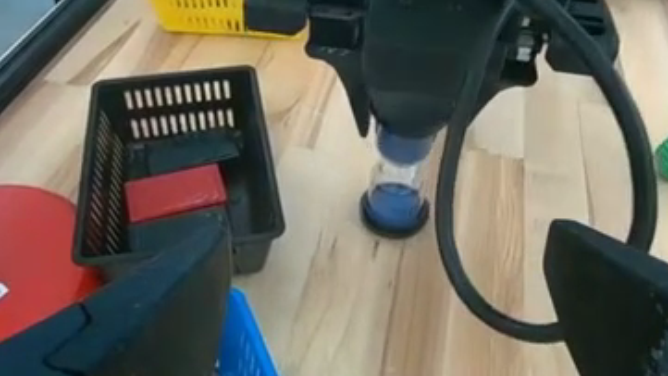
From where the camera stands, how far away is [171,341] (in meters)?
0.08

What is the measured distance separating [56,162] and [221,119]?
122 millimetres

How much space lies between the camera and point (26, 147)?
1.458 ft

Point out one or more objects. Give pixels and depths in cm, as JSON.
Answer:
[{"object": "black tray", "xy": [180, 165], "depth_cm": 41.3}]

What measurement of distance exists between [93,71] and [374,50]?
353 millimetres

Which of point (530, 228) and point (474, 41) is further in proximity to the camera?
point (530, 228)

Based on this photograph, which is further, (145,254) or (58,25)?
(58,25)

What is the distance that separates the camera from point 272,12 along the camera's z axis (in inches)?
11.34

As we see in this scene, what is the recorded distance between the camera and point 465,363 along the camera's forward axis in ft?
1.11

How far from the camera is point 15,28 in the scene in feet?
6.63

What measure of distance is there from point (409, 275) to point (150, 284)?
1.009ft

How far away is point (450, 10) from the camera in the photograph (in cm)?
22.7

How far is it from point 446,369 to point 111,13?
0.44 meters

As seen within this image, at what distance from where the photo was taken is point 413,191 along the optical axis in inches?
14.81

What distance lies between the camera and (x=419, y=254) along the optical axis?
0.39 m

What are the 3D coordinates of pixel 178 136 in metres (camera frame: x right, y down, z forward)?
(-0.115, -0.039, 0.445)

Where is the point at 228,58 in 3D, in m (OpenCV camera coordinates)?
(-0.093, -0.114, 0.523)
